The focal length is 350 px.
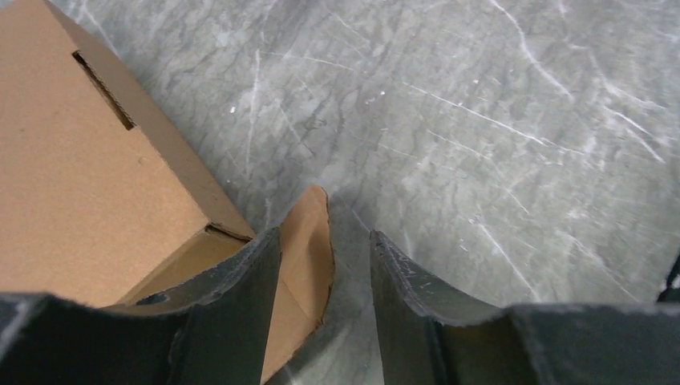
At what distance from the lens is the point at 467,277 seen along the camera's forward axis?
178mm

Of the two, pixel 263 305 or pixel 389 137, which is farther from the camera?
pixel 389 137

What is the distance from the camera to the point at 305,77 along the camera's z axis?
0.734 feet

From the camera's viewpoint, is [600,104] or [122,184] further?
[600,104]

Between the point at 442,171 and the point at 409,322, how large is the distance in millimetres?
135

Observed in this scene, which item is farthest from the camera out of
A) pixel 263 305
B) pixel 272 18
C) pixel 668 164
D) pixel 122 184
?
pixel 272 18

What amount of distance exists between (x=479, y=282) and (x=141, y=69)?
0.259m

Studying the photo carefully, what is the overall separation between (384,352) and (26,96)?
199 millimetres

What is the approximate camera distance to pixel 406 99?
0.211 m

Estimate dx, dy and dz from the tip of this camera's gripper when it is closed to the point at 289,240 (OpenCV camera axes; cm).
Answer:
(-1.9, 0.6, 3.0)

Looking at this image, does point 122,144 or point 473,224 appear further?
point 473,224

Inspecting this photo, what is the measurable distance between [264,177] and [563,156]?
17.0 cm

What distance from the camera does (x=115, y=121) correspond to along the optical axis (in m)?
0.154

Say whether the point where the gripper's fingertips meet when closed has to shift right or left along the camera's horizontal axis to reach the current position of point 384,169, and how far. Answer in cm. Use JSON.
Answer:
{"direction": "right", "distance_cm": 3.2}

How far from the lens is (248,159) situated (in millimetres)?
212

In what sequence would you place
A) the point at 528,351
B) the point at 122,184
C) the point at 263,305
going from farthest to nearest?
the point at 122,184
the point at 263,305
the point at 528,351

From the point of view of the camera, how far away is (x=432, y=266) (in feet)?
0.597

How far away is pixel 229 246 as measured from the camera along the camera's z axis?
15.6cm

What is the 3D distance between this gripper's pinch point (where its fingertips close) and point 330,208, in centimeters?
4.9

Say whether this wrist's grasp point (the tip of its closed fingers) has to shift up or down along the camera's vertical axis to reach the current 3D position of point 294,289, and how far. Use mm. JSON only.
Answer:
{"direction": "down", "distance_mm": 29}

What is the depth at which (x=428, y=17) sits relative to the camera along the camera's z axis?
0.740 feet

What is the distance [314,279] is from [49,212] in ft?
0.386

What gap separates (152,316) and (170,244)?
8.9 cm

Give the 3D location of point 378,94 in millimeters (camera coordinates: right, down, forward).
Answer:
(24, -62, 214)

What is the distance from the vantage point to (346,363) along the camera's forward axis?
17.4cm

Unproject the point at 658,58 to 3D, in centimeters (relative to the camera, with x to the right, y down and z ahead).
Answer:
(18.5, -7.9, 19.9)

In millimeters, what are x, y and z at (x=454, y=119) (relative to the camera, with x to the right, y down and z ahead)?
(68, -45, 203)
